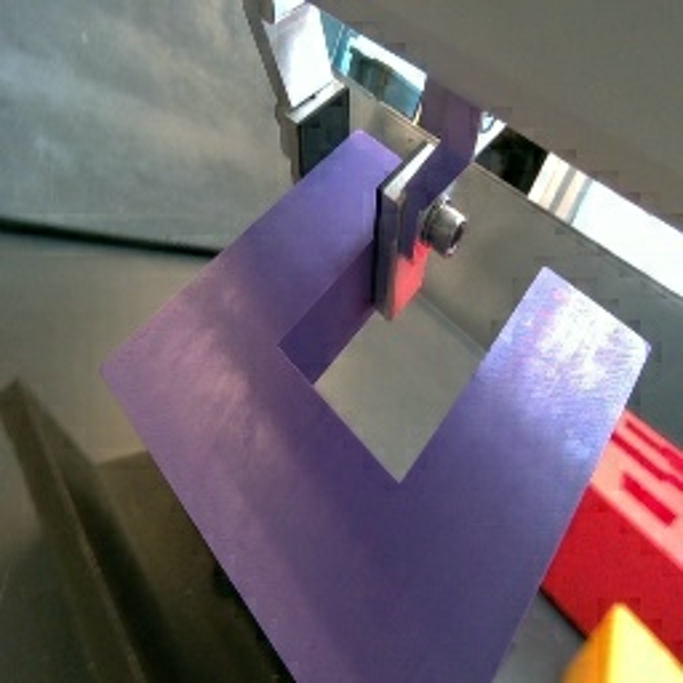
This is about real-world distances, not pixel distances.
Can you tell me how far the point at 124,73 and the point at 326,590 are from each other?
301mm

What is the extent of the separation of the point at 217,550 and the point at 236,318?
0.199 ft

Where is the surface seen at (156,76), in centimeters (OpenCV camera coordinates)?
(-13.4, -15.0, 31.2)

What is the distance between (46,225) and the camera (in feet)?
0.775

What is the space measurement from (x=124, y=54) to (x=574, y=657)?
389mm

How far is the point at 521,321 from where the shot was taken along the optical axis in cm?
14.6

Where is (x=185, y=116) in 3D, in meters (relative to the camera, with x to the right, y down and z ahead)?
(-0.117, -0.133, 0.326)

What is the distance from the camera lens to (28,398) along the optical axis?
0.109 meters

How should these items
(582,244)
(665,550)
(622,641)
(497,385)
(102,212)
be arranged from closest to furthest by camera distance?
(497,385) < (622,641) < (665,550) < (102,212) < (582,244)

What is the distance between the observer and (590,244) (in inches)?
18.96

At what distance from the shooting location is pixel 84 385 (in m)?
0.176

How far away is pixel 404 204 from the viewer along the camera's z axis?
0.153 m

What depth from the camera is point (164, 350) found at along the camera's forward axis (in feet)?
0.479

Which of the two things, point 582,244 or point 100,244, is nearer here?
point 100,244

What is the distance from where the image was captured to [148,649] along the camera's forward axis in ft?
0.358

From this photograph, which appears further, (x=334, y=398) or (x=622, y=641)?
(x=334, y=398)

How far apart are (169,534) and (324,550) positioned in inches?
2.23

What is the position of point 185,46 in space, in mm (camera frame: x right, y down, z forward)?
(-122, -182, 339)

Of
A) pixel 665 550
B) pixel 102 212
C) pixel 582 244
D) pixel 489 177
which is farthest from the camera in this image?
pixel 489 177

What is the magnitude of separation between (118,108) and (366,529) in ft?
0.912

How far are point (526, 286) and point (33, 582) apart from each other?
51.8cm

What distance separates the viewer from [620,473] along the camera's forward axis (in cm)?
24.0

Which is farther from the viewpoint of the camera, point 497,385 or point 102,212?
point 102,212
